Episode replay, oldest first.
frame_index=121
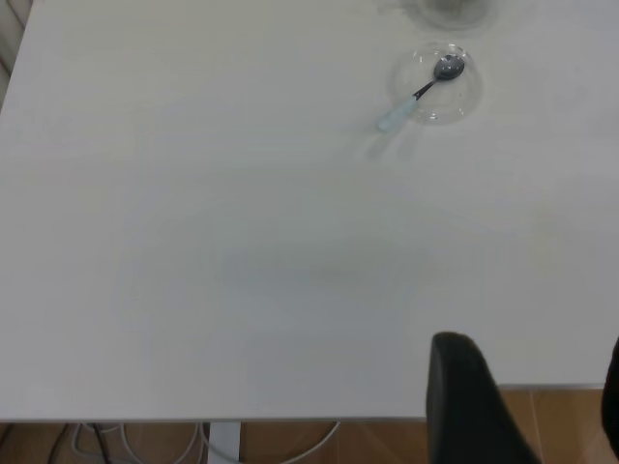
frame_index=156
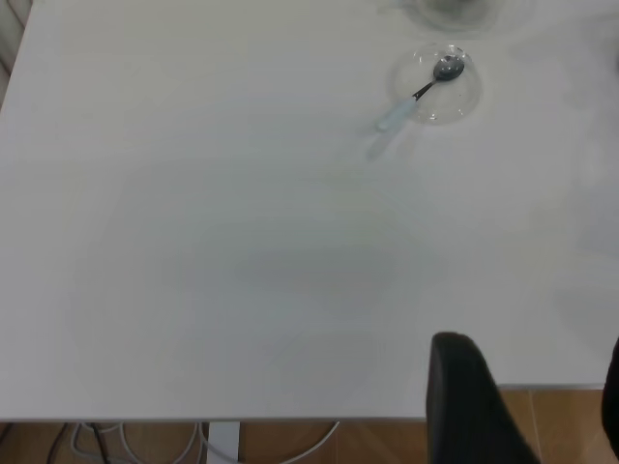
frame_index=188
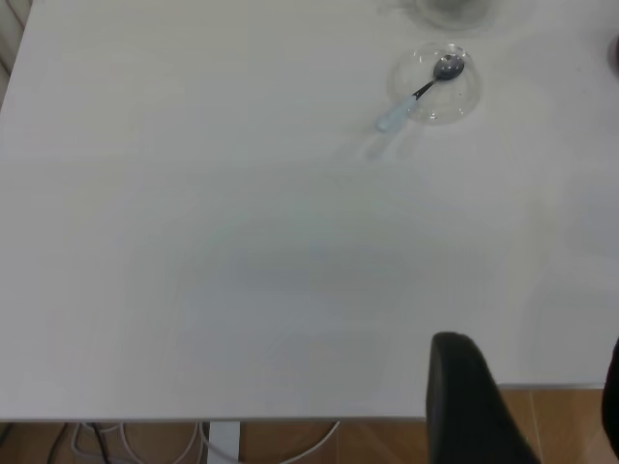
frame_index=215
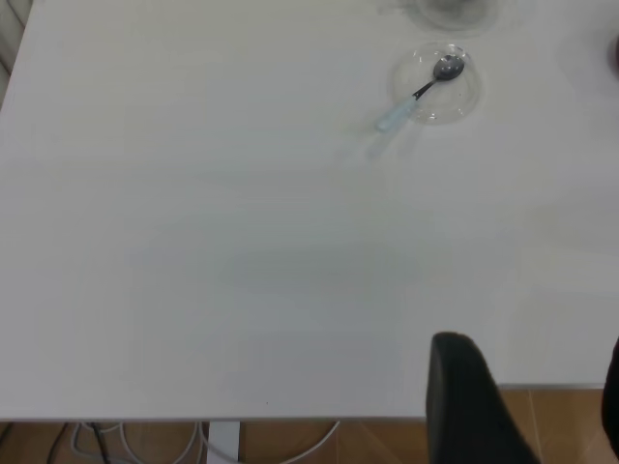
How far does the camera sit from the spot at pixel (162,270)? 50.2 centimeters
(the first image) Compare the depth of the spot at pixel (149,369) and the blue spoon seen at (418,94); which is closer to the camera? the spot at pixel (149,369)
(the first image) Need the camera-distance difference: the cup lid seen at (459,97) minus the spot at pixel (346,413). 12.0 centimeters
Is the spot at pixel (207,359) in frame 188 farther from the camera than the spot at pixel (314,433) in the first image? nope
